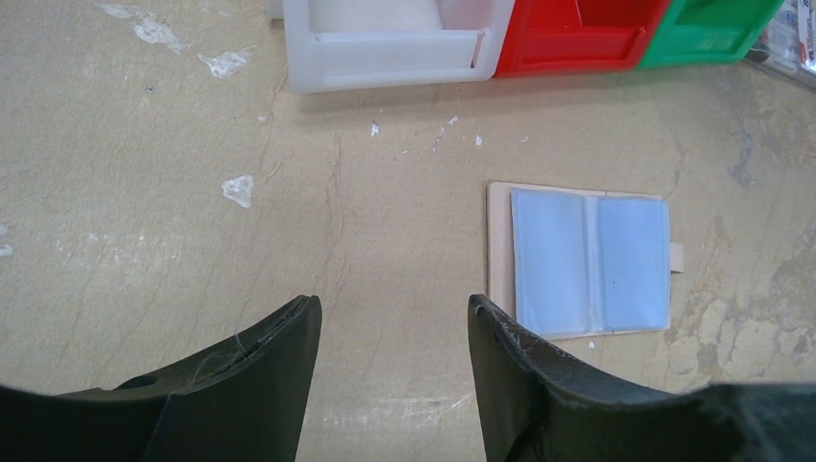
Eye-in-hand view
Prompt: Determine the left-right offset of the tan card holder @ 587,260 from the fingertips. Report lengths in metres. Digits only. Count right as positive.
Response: 0.128

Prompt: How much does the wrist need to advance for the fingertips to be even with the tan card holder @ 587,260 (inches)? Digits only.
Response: 3.9

